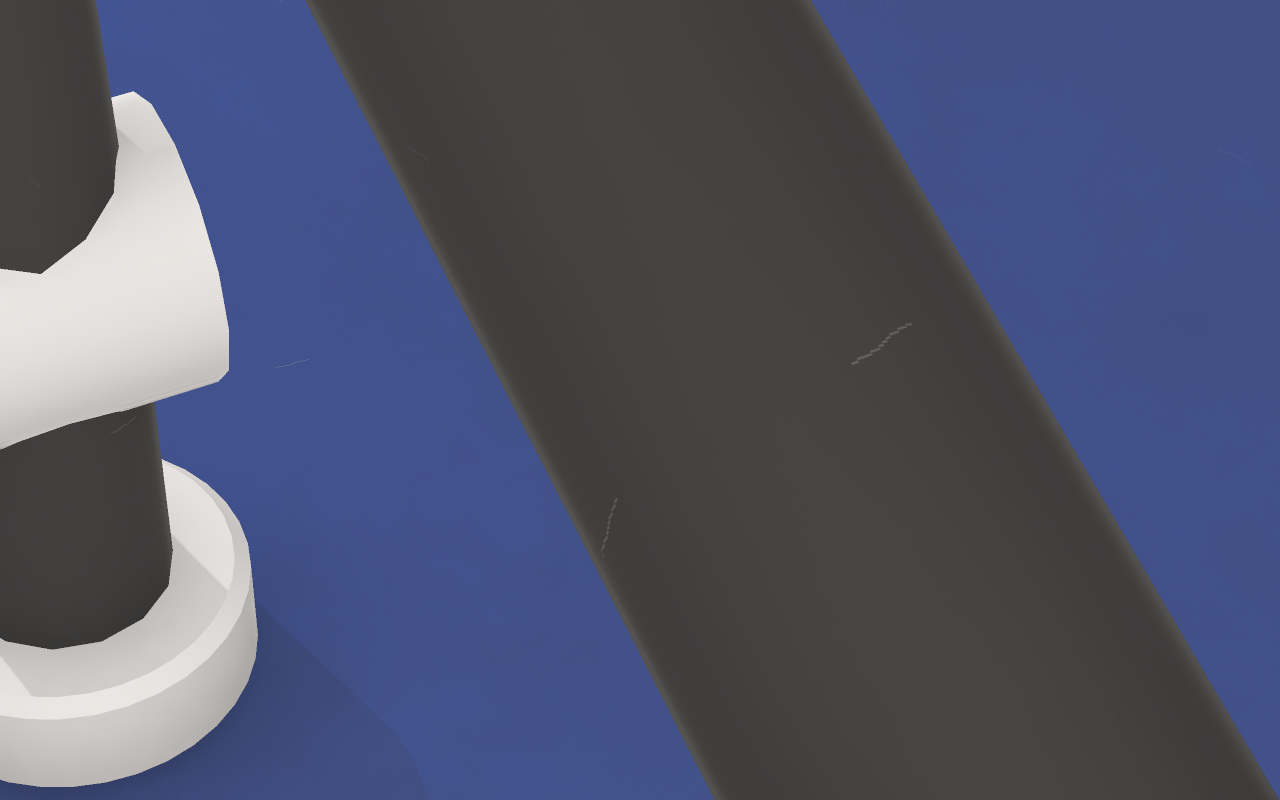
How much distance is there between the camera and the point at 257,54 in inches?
43.64

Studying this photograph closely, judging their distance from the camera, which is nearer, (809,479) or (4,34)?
(809,479)

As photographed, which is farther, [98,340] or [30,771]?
[30,771]

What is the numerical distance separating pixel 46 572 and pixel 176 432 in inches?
5.11

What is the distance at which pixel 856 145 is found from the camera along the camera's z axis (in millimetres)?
410

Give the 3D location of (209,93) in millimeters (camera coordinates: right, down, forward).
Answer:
(-136, -97, 1095)

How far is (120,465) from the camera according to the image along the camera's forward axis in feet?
2.794

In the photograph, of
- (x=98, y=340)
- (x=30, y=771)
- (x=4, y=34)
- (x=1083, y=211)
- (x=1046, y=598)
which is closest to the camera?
(x=1046, y=598)

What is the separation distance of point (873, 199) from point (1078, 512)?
0.045 m

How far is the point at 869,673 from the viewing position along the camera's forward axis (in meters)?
0.376

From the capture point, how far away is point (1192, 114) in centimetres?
109.3

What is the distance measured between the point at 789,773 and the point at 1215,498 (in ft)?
2.008

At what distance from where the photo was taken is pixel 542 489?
3.196ft

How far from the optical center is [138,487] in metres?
0.864

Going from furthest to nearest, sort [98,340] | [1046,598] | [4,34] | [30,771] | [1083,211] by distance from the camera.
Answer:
1. [1083,211]
2. [30,771]
3. [98,340]
4. [4,34]
5. [1046,598]

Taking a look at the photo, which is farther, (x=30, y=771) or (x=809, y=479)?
(x=30, y=771)

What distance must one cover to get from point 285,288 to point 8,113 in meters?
0.266

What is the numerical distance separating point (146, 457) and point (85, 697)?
0.064m

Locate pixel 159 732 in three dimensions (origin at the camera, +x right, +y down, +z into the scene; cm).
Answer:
(-12.3, 8.5, 88.9)

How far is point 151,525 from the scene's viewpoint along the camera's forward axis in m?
0.879

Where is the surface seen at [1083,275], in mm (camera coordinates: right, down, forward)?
(133, -37, 1039)

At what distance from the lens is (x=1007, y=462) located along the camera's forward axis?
38.9 cm

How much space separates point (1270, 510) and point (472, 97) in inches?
23.43
